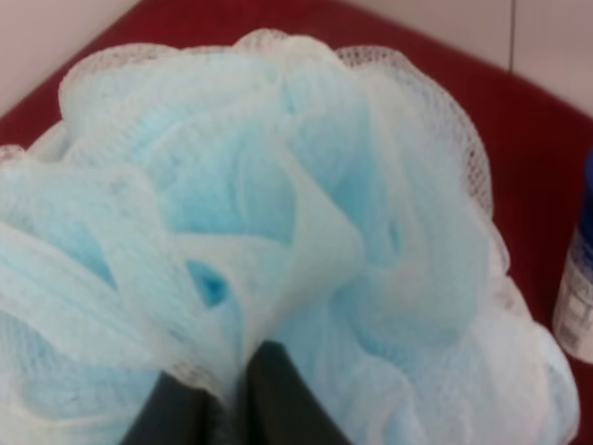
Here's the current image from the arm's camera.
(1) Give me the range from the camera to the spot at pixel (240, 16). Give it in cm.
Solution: about 65.4 cm
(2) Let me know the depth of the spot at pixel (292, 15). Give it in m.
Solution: about 0.639 m
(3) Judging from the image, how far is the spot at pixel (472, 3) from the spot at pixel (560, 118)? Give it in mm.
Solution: about 127 mm
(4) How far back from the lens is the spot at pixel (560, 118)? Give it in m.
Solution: about 0.537 m
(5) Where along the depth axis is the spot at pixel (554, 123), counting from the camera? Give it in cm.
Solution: about 53.4 cm
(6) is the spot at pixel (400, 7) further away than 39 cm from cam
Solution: yes
